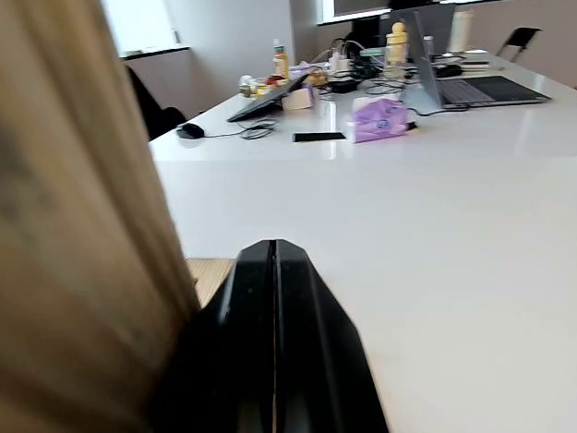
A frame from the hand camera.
> What is the depth value of pixel [379, 102]?
A. 42.0 cm
B. 93.1 cm
C. 28.2 cm
D. 62.5 cm
D
> camera distance: pixel [316, 194] less than pixel [399, 291]?
A. No
B. Yes
A
> In this image, is pixel [414, 204] over 30 cm away from the camera?
A. Yes
B. No
A
> Is pixel [429, 365] out past 10 cm from the camera?
A. Yes
B. No
A
